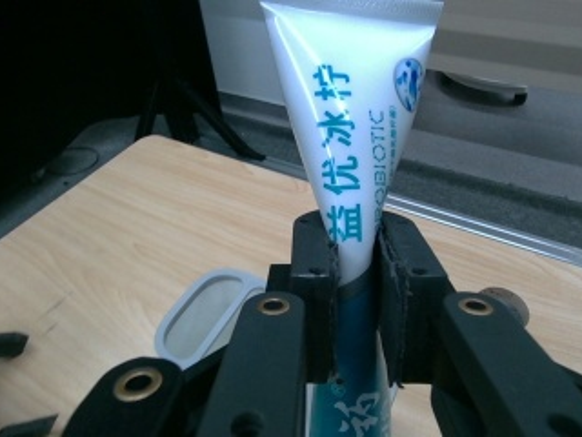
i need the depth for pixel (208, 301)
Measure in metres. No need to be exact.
0.29 metres.
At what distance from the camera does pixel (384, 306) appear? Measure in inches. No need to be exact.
3 inches.
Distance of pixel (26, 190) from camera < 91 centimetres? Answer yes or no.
No.
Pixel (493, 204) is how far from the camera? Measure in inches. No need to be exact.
50 inches.
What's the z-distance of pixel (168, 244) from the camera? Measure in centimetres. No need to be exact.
47 centimetres.
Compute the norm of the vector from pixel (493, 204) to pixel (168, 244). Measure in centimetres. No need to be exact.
113 centimetres.
